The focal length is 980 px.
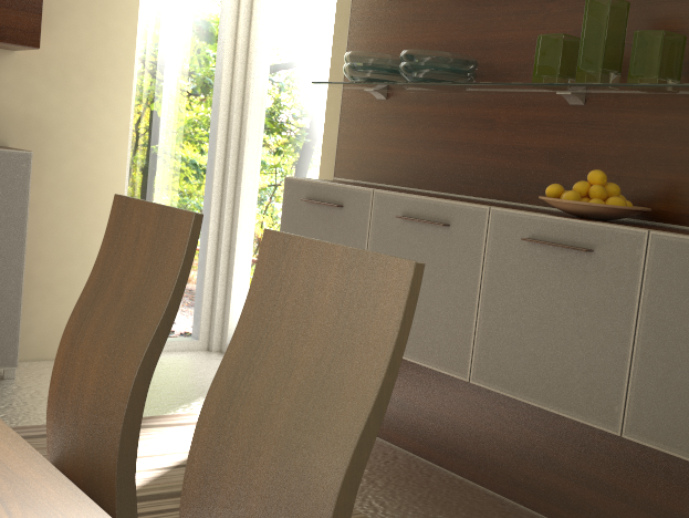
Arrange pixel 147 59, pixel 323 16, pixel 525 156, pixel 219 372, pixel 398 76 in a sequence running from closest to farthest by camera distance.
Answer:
pixel 219 372 → pixel 525 156 → pixel 398 76 → pixel 323 16 → pixel 147 59

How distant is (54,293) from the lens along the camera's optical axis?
191 inches

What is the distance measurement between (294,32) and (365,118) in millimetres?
1005

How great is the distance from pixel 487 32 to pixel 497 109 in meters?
0.29

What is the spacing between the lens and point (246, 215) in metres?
5.32

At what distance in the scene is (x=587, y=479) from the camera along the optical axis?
10.4 ft

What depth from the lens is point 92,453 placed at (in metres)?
1.78

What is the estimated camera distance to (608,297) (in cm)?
268

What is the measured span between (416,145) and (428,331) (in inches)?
36.7

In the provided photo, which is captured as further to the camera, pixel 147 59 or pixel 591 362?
pixel 147 59

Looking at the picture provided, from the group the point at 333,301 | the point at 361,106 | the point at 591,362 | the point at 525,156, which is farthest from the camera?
the point at 361,106

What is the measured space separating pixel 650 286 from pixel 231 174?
10.4ft

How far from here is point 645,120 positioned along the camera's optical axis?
3.01 m

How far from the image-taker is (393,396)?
3995 mm

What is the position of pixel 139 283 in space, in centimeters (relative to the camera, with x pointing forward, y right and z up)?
(181, -37, -5)

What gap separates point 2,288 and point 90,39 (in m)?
1.28

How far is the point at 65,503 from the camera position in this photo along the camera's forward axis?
93 centimetres

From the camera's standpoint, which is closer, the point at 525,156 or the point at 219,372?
the point at 219,372

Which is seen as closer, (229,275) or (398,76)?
(398,76)

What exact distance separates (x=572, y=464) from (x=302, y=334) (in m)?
2.07

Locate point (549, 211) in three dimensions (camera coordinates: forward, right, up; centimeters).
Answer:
(312, 66, 15)

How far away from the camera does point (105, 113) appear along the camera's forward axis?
486 centimetres

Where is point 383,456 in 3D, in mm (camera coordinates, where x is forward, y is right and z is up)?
(3826, 152, -772)
